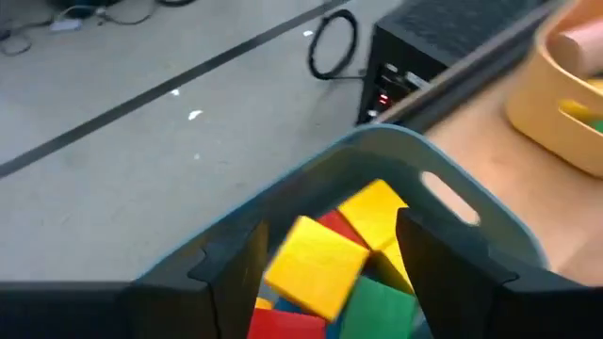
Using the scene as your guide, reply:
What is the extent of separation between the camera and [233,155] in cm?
114.9

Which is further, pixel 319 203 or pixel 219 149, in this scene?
pixel 219 149

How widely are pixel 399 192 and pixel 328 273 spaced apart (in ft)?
0.22

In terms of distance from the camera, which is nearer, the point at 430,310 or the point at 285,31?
the point at 430,310

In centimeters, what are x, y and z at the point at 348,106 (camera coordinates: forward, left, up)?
(123.7, -17.9, 26.6)

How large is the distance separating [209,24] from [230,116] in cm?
62.9

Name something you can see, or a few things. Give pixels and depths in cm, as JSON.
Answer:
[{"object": "teal bowl", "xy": [489, 212], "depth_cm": 13.5}, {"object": "yellow block", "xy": [315, 264], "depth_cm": 13.0}]

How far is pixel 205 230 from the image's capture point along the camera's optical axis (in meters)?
0.12

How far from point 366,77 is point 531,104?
649mm

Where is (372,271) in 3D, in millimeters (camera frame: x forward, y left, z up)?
(155, -35, -51)

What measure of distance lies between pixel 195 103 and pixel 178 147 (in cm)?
22.3

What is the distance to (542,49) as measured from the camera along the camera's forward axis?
17.0cm

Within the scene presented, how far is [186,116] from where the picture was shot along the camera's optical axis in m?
1.25

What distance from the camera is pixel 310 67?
3.818 feet

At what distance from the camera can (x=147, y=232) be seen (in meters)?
1.02

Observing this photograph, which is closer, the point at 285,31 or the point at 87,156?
the point at 87,156

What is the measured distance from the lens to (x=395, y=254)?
0.14 metres

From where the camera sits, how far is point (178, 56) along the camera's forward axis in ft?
4.67
